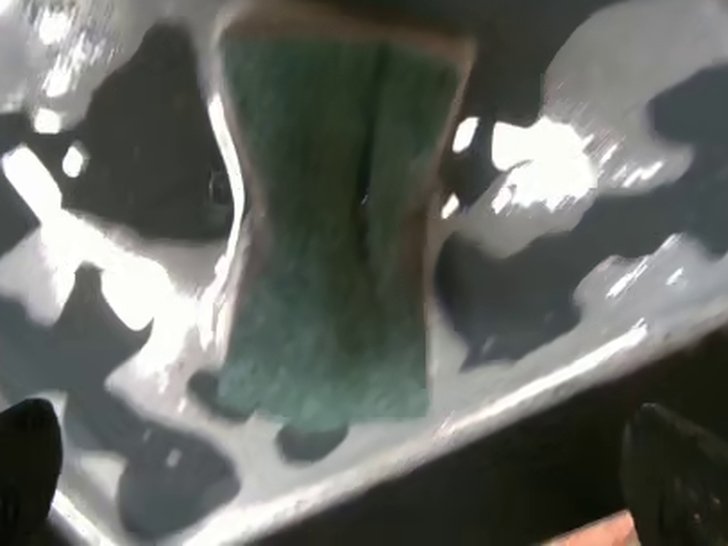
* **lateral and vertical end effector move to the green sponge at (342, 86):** Right by 0.0 inches and up by 1.8 inches
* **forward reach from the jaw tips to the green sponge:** 1.8 inches
